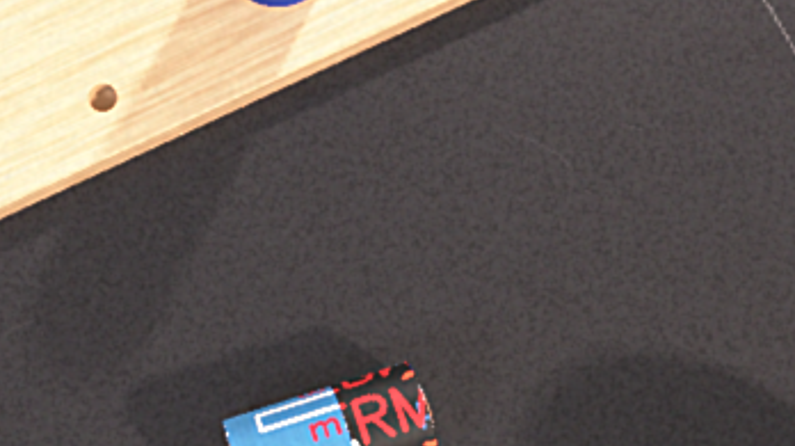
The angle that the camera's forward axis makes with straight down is 13°.
